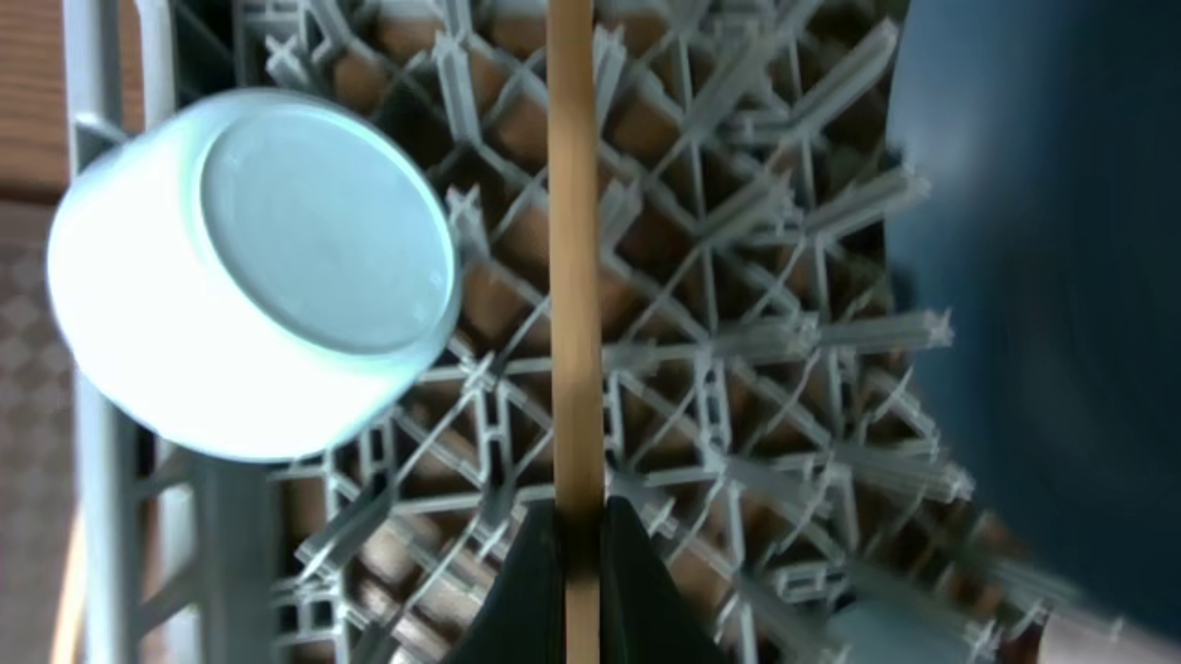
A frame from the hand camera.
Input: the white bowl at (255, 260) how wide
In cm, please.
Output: 11.1
